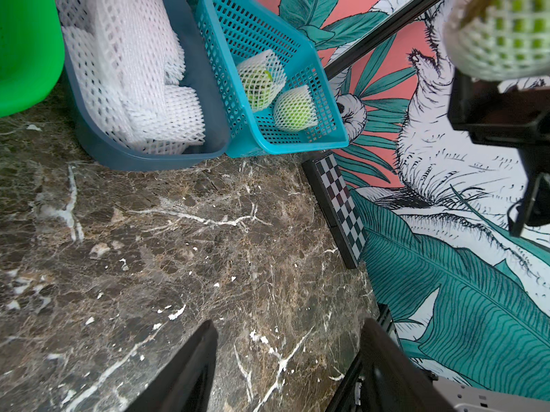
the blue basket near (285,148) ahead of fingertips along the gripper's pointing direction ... 26.9 cm
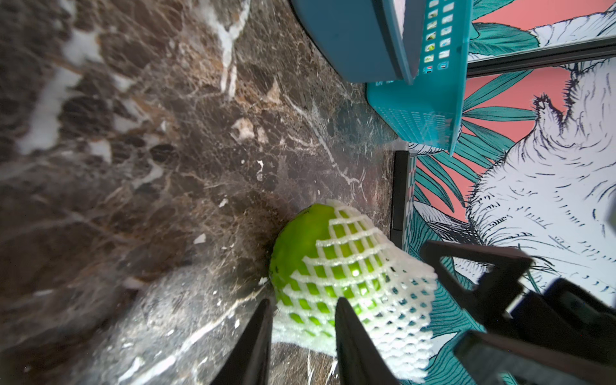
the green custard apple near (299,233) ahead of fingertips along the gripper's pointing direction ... 3.9 cm
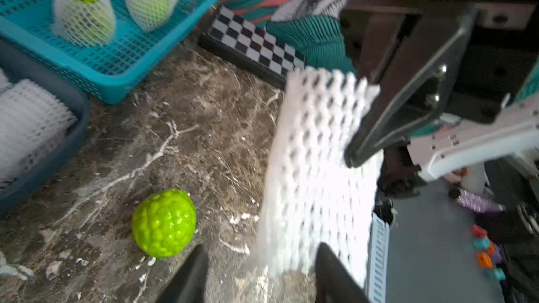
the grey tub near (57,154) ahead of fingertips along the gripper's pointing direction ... 15.5 cm
